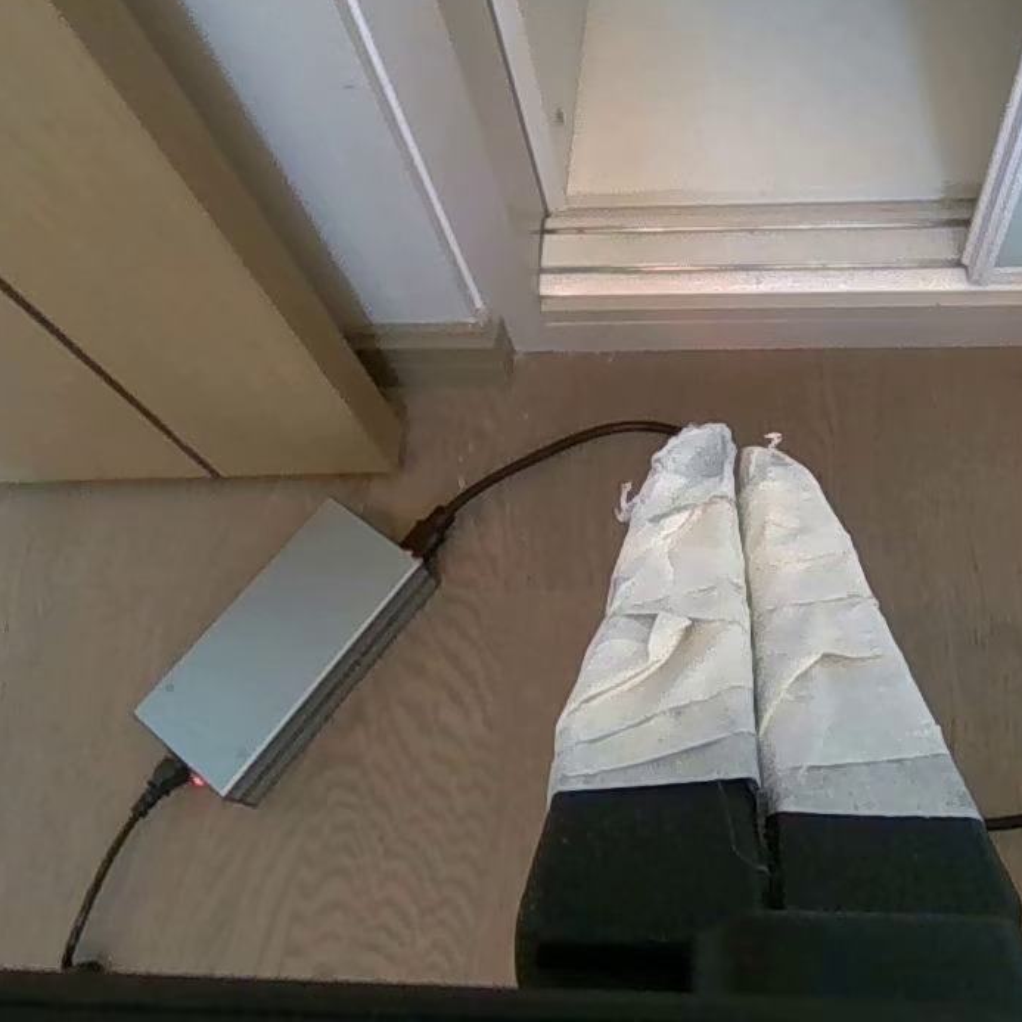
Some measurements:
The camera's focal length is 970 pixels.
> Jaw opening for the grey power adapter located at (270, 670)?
0.11 meters
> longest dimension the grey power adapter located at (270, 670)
0.21 meters
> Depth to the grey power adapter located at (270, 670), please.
0.68 meters
